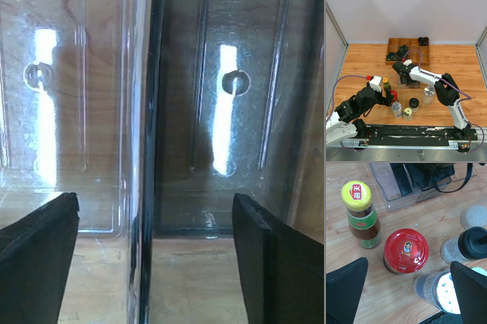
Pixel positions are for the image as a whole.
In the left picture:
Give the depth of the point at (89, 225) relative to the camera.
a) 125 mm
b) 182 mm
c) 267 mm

b

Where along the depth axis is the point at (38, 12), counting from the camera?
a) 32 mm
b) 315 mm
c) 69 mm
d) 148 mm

d

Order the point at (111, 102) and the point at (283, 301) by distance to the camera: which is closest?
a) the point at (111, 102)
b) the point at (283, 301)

b

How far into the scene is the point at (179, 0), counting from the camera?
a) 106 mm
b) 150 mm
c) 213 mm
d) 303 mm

b

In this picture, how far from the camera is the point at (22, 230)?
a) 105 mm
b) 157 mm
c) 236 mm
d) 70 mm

a

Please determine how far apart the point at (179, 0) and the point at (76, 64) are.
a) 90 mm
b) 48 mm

b

